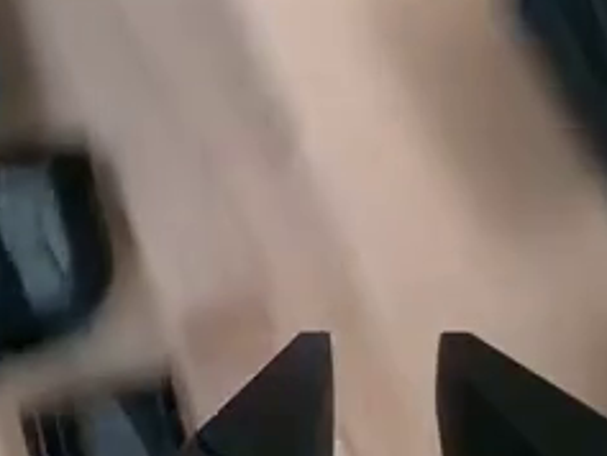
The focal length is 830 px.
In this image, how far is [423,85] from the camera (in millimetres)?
199

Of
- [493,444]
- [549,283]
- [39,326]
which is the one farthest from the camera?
[39,326]

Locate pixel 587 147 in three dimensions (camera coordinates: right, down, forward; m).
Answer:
(0.067, -0.019, 0.195)

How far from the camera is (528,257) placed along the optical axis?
198mm

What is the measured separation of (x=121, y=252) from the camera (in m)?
0.343

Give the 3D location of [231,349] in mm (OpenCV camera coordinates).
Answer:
(-29, 50, 341)

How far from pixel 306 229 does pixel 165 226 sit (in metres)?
0.058

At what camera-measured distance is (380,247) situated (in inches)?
13.44

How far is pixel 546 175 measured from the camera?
197mm

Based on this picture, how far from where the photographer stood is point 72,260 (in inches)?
12.69

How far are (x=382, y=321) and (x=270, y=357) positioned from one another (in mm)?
48

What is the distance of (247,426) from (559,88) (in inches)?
5.44

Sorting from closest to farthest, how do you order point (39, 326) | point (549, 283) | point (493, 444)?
point (493, 444) → point (549, 283) → point (39, 326)

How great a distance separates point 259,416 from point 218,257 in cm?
26.5

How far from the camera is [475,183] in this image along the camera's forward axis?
0.198 m

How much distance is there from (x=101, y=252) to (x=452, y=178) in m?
0.173

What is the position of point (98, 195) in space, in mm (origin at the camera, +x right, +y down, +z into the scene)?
(-85, -13, 344)

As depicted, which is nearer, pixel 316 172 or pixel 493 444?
pixel 493 444

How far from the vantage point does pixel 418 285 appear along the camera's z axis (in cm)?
34.2

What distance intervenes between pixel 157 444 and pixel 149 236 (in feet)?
0.277

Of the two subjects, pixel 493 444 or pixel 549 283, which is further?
pixel 549 283

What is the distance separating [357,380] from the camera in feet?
1.118

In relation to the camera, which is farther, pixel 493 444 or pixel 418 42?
pixel 418 42
